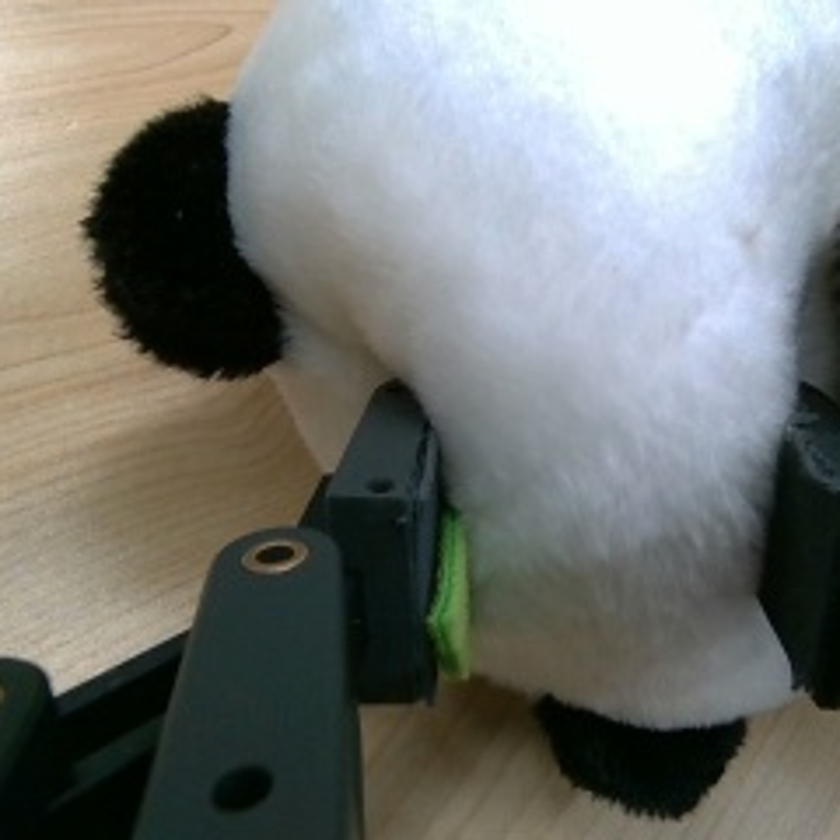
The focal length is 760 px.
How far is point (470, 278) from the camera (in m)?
0.08
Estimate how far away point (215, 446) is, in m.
0.15
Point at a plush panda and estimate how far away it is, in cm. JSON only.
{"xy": [495, 204], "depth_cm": 8.4}
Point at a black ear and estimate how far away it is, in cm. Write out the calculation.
Location: (187, 295)
Opposite edges: (146, 129), (207, 377)
Size in pixels = √((207 − 146)² + (377 − 129)²) = 255 px
True size ≈ 3.3 cm
Depth = focal length × true size / size in pixels = 760 × 3.3 / 255 = 9.8 cm
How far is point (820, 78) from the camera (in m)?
0.10
